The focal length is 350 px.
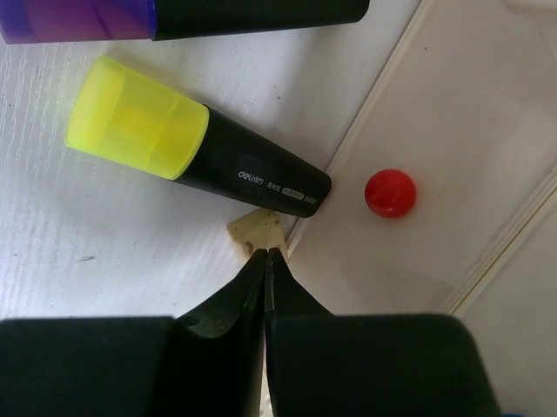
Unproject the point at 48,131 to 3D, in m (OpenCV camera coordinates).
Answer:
(-0.066, -0.023, 0.097)

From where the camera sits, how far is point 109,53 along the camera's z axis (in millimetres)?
94

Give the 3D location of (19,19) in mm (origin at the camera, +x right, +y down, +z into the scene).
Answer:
(-54, -40, 71)

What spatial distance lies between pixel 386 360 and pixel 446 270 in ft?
0.328

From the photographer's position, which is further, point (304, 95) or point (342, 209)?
point (342, 209)

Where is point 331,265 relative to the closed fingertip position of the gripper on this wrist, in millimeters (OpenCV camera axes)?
(28, 6, 7)

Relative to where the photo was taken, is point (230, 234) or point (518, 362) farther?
point (230, 234)

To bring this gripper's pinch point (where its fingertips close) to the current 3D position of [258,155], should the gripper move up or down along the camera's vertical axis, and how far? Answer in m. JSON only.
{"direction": "up", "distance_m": 0.039}

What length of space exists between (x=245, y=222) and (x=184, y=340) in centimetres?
11.7

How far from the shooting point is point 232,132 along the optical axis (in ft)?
0.372

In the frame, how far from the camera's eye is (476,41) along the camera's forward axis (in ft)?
0.394

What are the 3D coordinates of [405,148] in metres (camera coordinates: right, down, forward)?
(0.050, -0.025, 0.136)

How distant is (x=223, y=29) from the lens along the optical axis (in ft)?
0.312

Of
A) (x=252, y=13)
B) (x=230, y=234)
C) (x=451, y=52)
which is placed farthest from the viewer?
(x=230, y=234)

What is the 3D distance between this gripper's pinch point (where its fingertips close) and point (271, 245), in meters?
0.016

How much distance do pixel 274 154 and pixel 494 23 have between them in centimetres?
8.8

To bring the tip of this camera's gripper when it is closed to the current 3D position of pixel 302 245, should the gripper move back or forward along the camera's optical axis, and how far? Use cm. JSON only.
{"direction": "forward", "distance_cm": 2.3}

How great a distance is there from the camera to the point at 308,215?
0.160 m

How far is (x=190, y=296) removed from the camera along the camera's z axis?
0.166 metres

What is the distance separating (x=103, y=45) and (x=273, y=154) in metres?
0.063

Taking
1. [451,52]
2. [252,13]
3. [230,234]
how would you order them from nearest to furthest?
1. [252,13]
2. [451,52]
3. [230,234]

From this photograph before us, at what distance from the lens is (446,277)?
11.8cm

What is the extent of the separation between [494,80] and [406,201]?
1.95 inches

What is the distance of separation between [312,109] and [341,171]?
34 mm

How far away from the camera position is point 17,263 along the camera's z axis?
0.370 feet

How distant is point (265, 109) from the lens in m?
0.129

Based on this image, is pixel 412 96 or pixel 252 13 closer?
pixel 252 13
